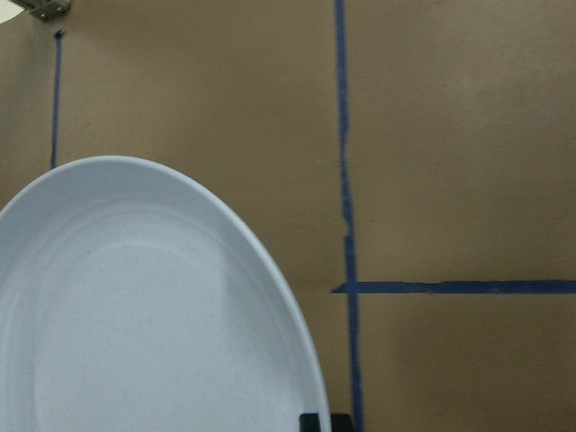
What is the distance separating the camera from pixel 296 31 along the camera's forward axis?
16.47 inches

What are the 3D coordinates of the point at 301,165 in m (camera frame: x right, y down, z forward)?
(0.011, -0.048, 0.400)

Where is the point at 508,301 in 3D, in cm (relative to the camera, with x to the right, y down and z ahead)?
(16.7, 6.6, 31.7)

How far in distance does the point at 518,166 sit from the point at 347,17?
0.680 feet

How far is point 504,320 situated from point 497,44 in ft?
0.72

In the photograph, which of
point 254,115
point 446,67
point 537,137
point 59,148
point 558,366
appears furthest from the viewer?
point 59,148

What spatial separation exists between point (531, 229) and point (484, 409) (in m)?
0.14

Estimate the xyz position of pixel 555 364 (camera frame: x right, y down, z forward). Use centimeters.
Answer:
(19.3, 10.8, 30.0)

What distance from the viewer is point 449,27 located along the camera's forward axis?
14.02 inches

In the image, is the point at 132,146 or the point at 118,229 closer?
the point at 118,229

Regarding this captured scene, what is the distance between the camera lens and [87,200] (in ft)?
0.63

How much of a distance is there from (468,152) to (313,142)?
0.449ft

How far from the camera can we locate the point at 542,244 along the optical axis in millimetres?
312

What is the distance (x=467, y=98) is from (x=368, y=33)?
4.38 inches

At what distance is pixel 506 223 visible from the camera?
32.3 cm

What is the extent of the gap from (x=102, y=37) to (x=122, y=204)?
1.465 ft

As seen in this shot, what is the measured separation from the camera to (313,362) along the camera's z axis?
161mm

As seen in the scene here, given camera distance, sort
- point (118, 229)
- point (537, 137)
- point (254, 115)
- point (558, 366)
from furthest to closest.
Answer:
1. point (254, 115)
2. point (537, 137)
3. point (558, 366)
4. point (118, 229)

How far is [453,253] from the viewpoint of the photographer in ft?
1.10

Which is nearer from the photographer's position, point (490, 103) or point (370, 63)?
point (490, 103)

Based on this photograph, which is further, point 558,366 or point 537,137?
point 537,137

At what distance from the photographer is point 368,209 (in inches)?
14.51

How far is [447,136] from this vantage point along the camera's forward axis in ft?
1.14
